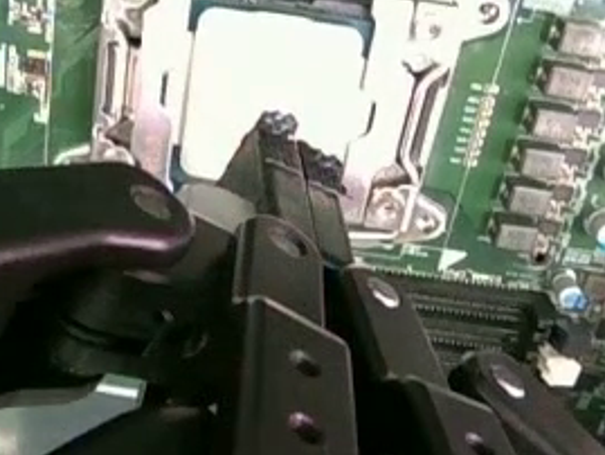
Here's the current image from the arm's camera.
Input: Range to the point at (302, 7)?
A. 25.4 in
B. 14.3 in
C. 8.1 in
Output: C
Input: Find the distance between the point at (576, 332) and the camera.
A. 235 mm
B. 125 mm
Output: A
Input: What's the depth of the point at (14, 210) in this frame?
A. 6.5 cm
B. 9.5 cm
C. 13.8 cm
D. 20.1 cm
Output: B
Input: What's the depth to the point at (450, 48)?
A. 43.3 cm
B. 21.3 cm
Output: B
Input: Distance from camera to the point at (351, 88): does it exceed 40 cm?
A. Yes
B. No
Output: B
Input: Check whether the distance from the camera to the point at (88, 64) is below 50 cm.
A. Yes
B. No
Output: A
